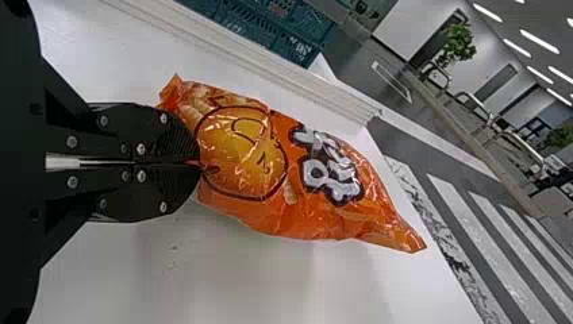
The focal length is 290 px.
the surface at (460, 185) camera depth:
11.9 ft
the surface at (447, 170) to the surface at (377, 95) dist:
4.9 ft
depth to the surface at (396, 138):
11.4 ft
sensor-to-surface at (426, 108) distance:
20.8 ft
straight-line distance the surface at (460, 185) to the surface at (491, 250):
3.5 ft
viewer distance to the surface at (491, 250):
9.0 ft
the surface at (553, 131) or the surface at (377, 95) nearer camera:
The surface at (377, 95)
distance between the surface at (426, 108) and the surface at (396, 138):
11.3 ft
